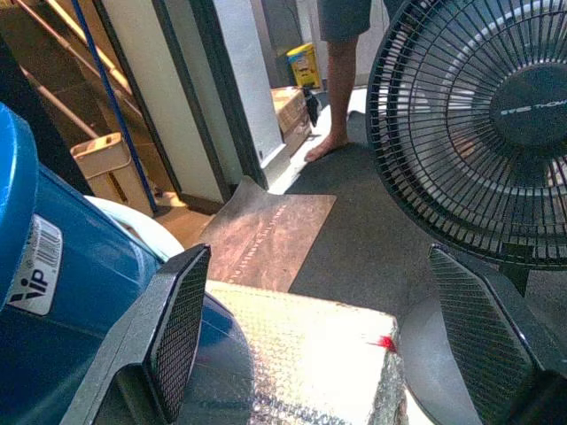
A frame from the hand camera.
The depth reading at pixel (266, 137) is 127.0 cm.
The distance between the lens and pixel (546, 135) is 33.2 cm.
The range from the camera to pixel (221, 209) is 113.3 cm.
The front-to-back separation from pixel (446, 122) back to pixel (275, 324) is 10.1 cm.
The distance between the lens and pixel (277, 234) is 104.0 cm.
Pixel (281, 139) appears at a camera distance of 136.0 cm.
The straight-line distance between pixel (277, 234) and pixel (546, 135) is 76.8 cm.
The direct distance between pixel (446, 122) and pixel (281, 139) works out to 101.7 cm.
